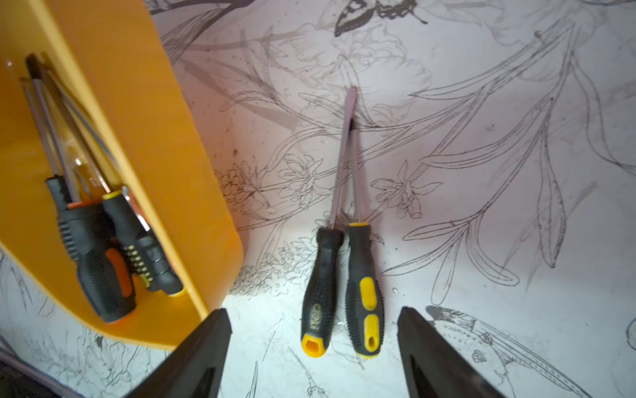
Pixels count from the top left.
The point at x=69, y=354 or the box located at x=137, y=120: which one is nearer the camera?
the box located at x=137, y=120
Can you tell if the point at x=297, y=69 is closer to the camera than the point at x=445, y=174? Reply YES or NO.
NO
